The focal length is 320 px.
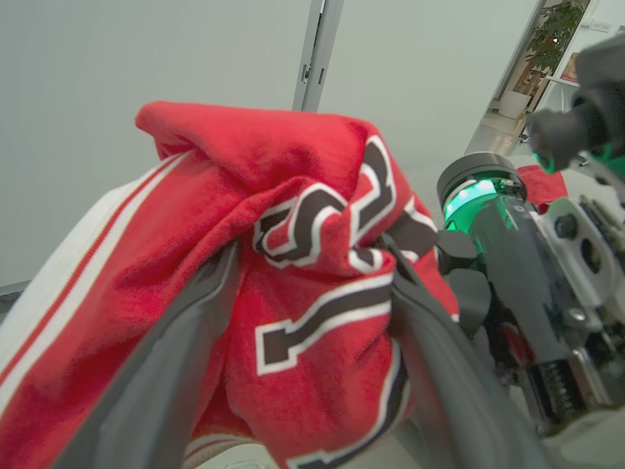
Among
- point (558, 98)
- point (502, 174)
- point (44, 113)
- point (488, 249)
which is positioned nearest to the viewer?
point (488, 249)

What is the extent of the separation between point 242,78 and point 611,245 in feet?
2.09

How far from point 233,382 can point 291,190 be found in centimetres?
5.5

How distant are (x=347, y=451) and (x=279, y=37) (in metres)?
0.69

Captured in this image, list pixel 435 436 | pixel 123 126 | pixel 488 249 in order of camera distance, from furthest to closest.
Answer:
pixel 123 126 > pixel 488 249 > pixel 435 436

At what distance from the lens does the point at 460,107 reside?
1211mm

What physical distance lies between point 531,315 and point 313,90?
0.73 meters

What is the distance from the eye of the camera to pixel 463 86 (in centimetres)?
113.8

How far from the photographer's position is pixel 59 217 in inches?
20.56

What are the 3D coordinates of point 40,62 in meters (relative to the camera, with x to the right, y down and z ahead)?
(-0.375, -0.237, 0.395)

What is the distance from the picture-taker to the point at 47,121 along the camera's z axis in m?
0.44

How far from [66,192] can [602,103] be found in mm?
655

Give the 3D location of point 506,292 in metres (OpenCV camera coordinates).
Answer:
(0.068, 0.020, 0.114)

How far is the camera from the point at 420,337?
0.07 m

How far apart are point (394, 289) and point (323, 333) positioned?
0.02 metres

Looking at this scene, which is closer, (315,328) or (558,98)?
(315,328)

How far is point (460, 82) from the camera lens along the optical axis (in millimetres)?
1112

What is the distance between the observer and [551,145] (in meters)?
0.09

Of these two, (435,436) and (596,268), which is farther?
(596,268)

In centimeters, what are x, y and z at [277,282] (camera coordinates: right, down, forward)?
(-1.0, 1.4, 9.2)

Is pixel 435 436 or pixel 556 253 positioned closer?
pixel 435 436

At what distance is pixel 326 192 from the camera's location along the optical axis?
0.09 m

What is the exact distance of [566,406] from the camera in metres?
0.10
